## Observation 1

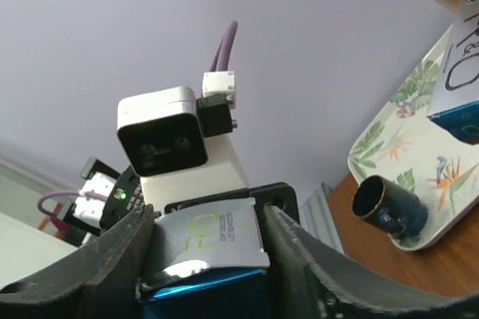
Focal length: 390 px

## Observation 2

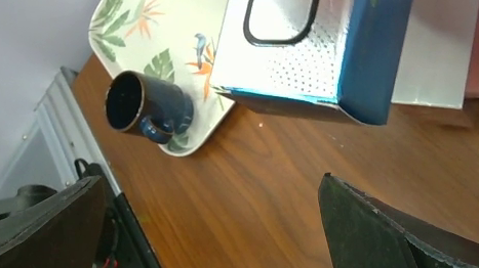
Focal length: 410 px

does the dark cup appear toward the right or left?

Left

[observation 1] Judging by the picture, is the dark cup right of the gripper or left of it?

Right

